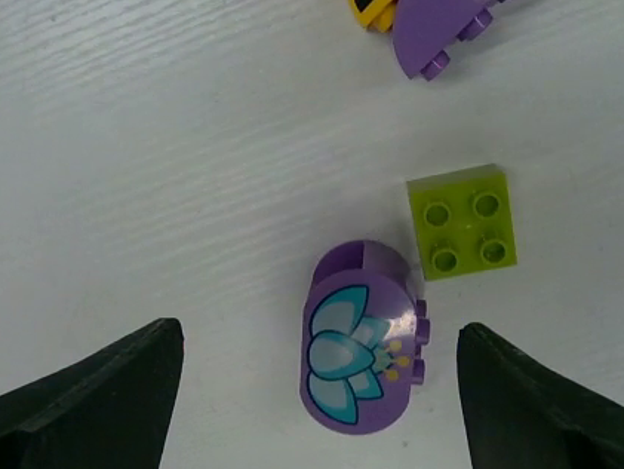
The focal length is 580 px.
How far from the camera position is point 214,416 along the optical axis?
0.24m

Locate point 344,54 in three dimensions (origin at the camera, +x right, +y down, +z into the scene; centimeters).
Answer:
(1.1, -5.9, 19.3)

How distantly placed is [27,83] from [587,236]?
0.20 metres

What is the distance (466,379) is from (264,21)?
0.423 feet

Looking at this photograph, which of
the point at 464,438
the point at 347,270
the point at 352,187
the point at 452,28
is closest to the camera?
the point at 452,28

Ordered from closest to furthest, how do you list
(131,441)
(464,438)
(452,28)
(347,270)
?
(131,441)
(452,28)
(347,270)
(464,438)

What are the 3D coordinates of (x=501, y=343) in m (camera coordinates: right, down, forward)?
(0.042, 0.024, 0.124)

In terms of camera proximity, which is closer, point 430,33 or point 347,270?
point 430,33

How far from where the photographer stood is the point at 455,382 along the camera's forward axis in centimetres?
22.5

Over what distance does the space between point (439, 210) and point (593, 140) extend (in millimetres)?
59

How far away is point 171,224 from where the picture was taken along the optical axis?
217 mm

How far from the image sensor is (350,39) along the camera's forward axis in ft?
0.63

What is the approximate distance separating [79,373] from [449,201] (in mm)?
124

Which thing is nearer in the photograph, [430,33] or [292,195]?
[430,33]

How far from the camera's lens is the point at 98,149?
211mm

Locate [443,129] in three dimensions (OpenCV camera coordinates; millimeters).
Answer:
(45, -35, 196)

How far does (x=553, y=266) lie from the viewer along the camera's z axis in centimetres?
20.7

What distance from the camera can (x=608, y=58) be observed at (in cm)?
18.5

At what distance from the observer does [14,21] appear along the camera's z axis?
7.89 inches

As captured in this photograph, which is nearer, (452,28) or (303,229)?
(452,28)

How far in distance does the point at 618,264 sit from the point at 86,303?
7.96 inches

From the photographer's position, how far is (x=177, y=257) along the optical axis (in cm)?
22.0

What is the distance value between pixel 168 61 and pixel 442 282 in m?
0.12
